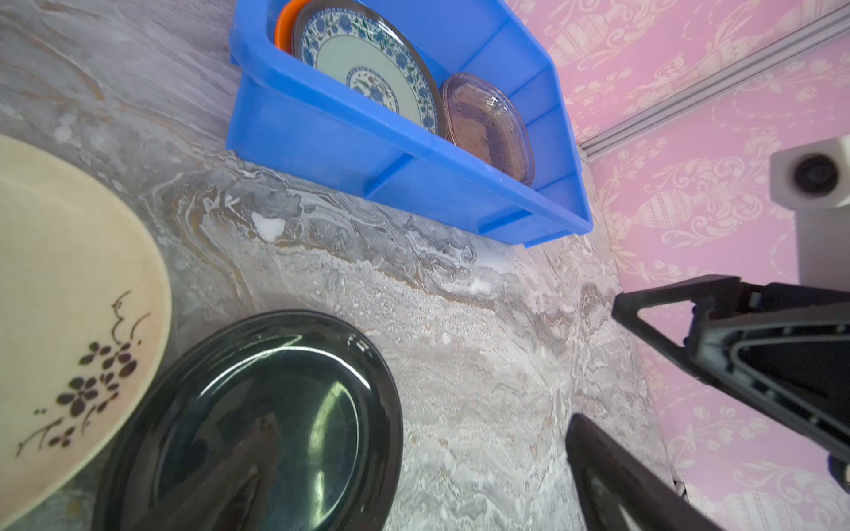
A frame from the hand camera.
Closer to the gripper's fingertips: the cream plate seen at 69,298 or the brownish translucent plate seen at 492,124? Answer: The cream plate
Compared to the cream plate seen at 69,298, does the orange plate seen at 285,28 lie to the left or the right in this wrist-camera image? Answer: Right
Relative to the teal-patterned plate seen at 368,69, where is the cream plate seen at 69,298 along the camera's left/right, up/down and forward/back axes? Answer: Left by 4.4 inches, down by 7.0 inches, back by 5.2 inches
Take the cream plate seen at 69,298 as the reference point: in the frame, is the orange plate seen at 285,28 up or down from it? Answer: Up
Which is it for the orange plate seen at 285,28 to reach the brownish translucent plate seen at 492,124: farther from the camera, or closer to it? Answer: Farther
